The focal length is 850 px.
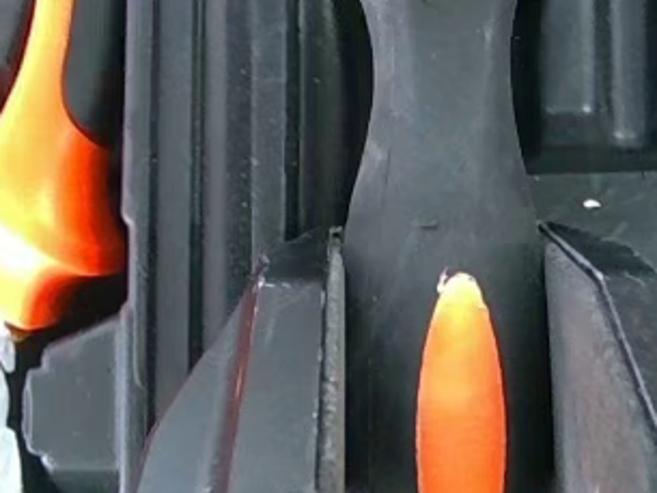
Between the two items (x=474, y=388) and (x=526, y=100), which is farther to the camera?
(x=526, y=100)

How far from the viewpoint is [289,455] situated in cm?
6.1

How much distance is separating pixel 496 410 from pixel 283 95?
4.6 cm

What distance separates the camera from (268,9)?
0.338 feet

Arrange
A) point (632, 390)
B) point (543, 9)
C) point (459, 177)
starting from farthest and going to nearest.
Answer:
point (543, 9), point (459, 177), point (632, 390)

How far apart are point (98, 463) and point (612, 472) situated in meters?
0.07

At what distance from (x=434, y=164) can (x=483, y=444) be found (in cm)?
2.8

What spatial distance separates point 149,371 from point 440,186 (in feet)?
0.15

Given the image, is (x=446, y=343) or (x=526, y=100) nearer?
(x=446, y=343)

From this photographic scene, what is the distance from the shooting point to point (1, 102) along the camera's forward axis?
120 millimetres

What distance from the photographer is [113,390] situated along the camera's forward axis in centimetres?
10.6

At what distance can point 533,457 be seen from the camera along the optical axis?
8.2 cm

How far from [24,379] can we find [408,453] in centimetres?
5.6

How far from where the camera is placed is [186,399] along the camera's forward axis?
0.221ft

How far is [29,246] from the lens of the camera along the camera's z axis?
4.28 inches

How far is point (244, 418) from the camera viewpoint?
0.06 metres

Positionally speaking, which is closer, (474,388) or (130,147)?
(474,388)

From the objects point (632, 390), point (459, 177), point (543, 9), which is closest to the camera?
point (632, 390)

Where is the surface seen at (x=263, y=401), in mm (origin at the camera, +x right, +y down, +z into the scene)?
(-5, 12, 65)

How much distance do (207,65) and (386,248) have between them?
3.6 centimetres

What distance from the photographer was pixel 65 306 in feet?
0.37

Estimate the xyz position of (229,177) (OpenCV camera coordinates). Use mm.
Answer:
(-12, -8, 103)

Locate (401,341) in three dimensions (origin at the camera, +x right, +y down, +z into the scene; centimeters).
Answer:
(0.7, 0.9, 8.2)
